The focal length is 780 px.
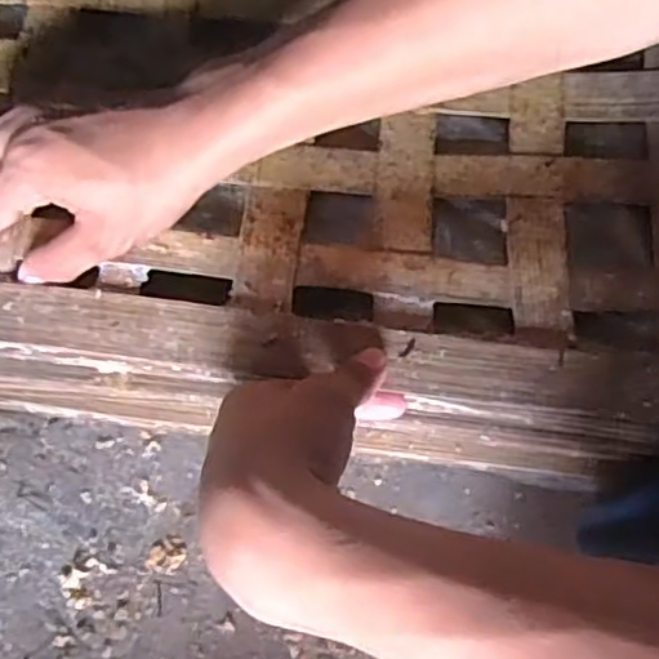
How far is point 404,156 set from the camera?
421mm

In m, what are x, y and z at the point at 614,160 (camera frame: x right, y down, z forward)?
(0.156, -0.092, 0.413)

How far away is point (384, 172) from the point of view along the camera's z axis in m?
0.42

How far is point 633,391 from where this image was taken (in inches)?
14.78

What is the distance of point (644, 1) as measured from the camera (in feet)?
0.95

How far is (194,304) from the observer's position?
398 mm

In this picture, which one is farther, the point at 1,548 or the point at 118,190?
the point at 1,548

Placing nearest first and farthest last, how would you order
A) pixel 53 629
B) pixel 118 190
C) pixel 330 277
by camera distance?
pixel 118 190
pixel 330 277
pixel 53 629

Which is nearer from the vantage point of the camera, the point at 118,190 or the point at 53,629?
the point at 118,190

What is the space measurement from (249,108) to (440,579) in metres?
0.22

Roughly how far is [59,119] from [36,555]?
0.27m

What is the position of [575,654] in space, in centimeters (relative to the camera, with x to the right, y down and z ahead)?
(7.3, 9.5, 22.8)

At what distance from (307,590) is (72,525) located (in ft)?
0.89

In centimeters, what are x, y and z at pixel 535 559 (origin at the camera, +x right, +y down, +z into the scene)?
(6.9, 7.5, 25.7)

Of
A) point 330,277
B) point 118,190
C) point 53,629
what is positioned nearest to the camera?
point 118,190

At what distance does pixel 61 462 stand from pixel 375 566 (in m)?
0.30

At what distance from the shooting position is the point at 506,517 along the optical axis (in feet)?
1.50

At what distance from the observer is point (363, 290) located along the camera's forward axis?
40.3cm

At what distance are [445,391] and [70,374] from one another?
0.20m

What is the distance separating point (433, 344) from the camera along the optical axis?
38.8 centimetres

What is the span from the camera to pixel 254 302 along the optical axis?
0.40 metres

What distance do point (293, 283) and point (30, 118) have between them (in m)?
0.14
